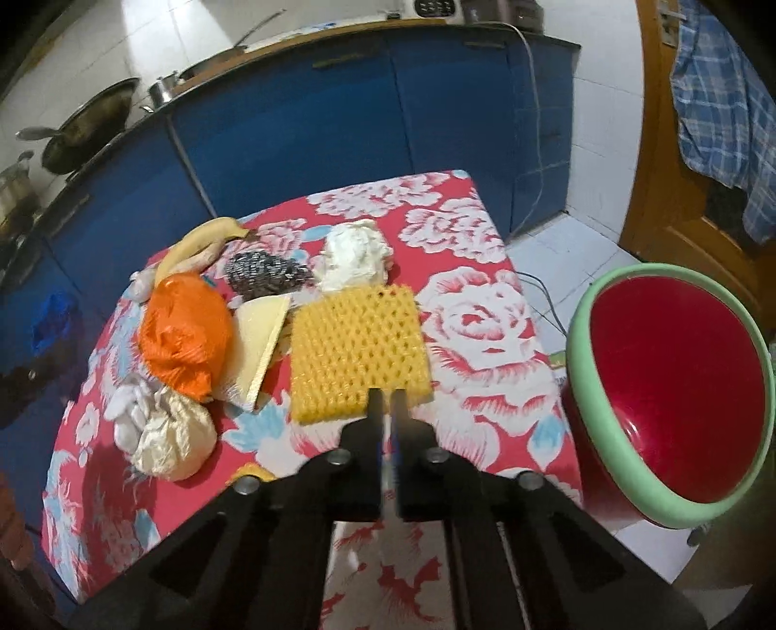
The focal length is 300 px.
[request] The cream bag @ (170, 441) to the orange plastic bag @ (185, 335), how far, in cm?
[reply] About 6.4 centimetres.
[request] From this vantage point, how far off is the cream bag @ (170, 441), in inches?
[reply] About 5.0 inches.
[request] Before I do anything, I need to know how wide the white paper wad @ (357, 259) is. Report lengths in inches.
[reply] About 2.1 inches.
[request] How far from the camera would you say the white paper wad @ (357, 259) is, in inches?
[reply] About 7.6 inches.
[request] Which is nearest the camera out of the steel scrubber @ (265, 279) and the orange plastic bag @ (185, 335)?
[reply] The orange plastic bag.
